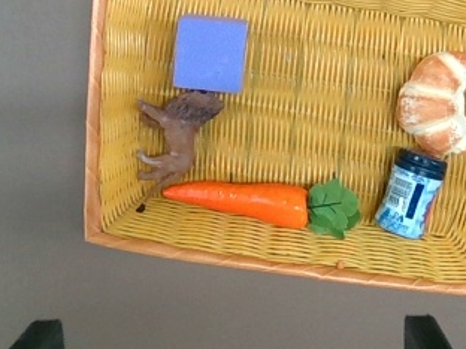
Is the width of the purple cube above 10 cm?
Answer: Nope
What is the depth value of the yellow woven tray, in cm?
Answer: 55.4 cm
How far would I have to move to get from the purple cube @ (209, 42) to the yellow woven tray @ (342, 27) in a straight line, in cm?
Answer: 13.5 cm
